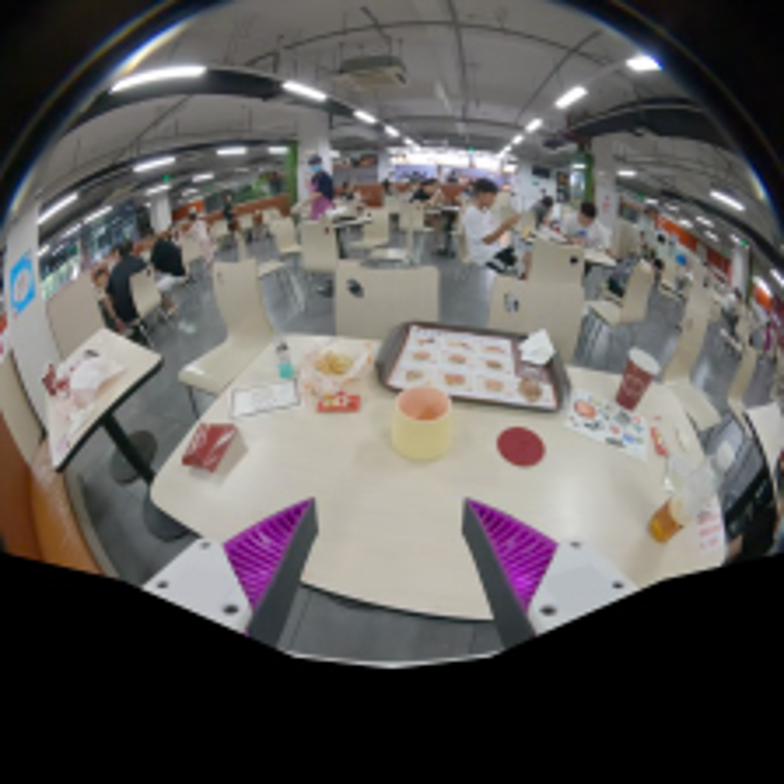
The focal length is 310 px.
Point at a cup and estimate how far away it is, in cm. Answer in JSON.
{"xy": [411, 425], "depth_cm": 44.2}
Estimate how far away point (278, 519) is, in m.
0.12
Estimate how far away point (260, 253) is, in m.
4.99
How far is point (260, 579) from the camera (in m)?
0.08
